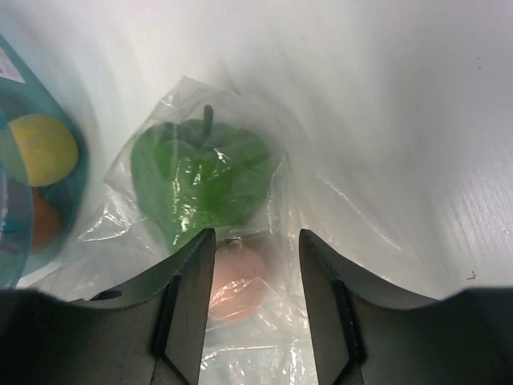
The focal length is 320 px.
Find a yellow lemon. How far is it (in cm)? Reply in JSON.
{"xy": [46, 144], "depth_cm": 26.3}
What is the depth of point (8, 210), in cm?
22.3
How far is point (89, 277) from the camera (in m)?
0.315
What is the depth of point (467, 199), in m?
0.159
